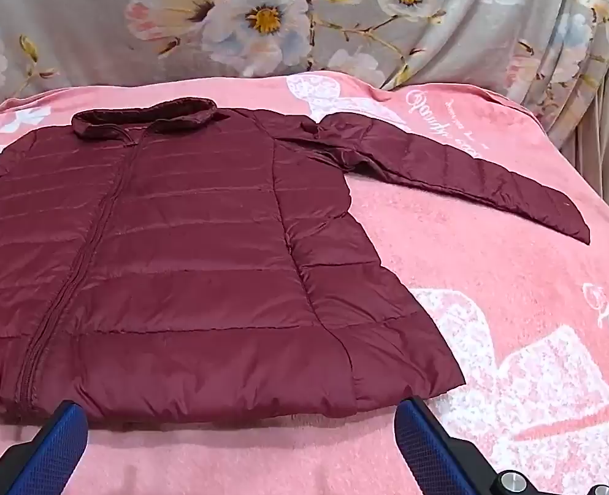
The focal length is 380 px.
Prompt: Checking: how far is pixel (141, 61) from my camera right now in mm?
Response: roughly 646 mm

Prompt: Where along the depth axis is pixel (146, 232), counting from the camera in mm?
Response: roughly 313 mm

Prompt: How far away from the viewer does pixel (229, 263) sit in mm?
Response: roughly 283 mm

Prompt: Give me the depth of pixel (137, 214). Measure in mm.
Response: roughly 338 mm

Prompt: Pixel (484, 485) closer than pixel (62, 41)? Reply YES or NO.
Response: YES

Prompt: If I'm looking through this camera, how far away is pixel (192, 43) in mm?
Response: roughly 647 mm

